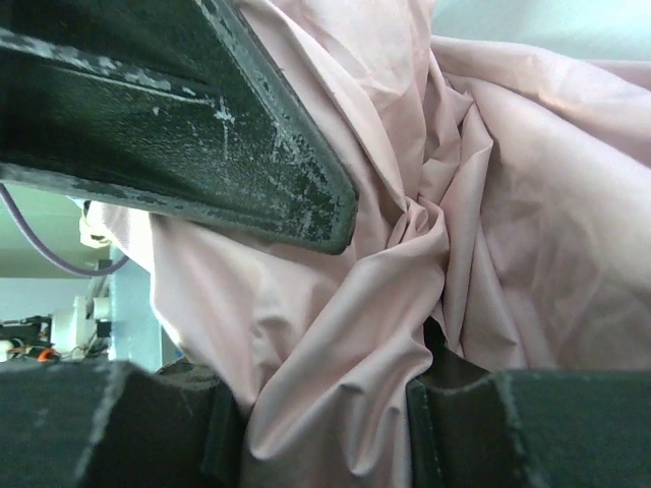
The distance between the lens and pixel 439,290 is 10.3 centimeters.
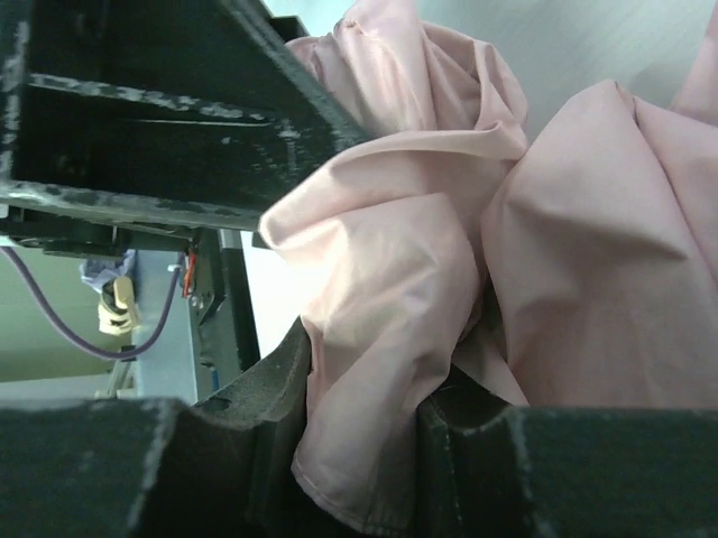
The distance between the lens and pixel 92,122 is 10.3 centimeters.
